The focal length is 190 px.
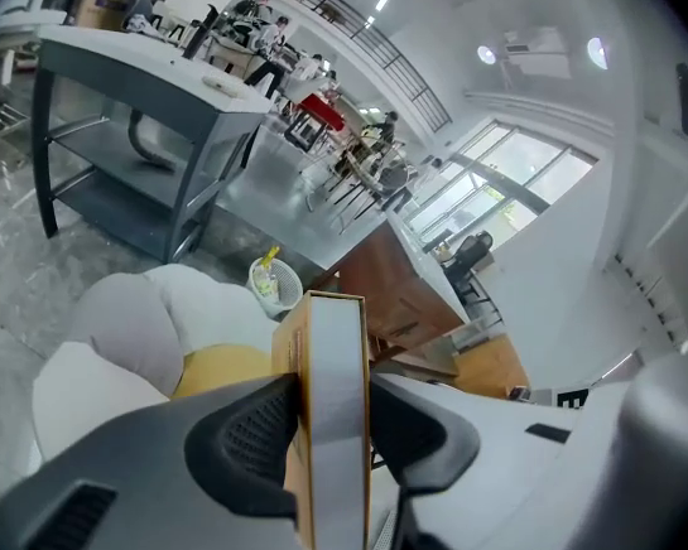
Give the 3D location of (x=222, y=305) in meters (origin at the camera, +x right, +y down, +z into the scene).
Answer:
(-0.401, 0.101, 0.559)

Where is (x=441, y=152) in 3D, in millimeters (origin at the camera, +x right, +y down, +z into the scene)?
(2818, -3528, 4702)

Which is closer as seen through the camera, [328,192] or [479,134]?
[328,192]

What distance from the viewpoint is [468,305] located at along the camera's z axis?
7.876ft

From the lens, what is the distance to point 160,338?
33.0cm

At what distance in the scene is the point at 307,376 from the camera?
80mm

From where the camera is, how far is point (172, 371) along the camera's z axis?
35.0cm

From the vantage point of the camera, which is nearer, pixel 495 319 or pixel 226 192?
pixel 226 192

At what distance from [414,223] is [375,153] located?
3.284 m

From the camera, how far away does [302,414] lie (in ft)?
0.272

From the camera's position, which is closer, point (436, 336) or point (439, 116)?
point (436, 336)

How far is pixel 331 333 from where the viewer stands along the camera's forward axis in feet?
0.287

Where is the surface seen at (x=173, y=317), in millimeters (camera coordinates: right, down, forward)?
(-471, 115, 408)

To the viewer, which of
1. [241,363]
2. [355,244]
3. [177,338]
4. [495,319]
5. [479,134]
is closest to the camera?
[177,338]

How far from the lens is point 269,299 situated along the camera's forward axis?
0.794 meters

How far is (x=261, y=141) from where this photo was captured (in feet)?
5.437

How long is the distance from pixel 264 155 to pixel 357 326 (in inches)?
75.54

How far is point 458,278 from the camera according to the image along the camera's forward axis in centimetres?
230.6

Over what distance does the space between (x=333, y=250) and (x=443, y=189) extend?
4530 mm

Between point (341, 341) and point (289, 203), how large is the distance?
1369mm

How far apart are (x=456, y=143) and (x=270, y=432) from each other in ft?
21.528

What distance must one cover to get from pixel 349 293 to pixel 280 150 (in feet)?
6.417

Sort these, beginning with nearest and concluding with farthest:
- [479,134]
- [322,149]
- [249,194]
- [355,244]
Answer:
[249,194]
[355,244]
[322,149]
[479,134]
